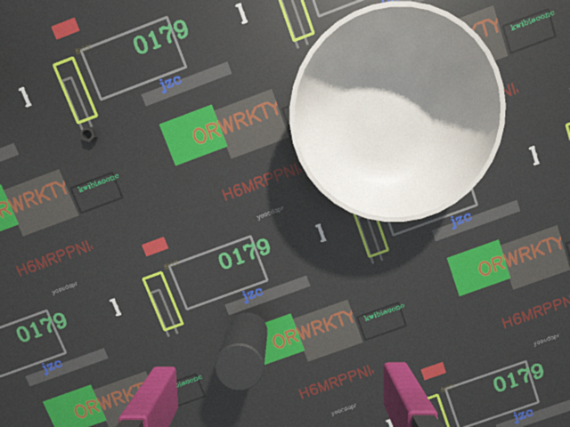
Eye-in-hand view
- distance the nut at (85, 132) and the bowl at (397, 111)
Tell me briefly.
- Somewhere around 233 mm.
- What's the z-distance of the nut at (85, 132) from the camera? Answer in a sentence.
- It's 254 mm away.
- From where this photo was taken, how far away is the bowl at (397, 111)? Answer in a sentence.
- It's 252 mm away.
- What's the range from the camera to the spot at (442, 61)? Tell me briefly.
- Close to 236 mm.
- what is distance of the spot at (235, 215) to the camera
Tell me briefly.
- Approximately 263 mm.
